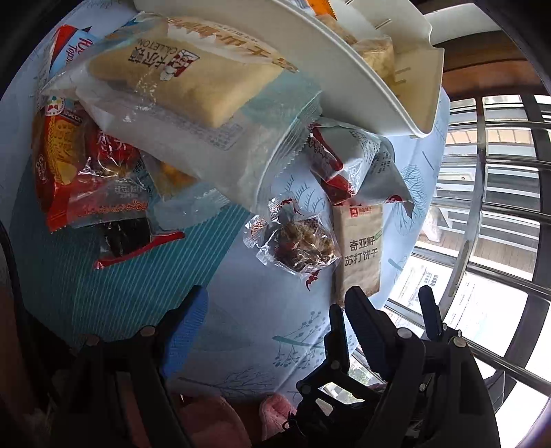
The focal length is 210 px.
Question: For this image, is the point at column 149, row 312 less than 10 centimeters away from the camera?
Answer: no

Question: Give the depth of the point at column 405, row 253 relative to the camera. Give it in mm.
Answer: approximately 257 millimeters

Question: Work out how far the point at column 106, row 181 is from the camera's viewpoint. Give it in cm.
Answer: approximately 9.7 centimeters

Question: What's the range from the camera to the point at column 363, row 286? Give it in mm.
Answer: approximately 216 millimeters

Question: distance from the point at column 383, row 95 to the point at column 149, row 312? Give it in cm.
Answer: approximately 24.6 centimeters

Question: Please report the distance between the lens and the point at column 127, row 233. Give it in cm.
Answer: approximately 12.5 centimeters

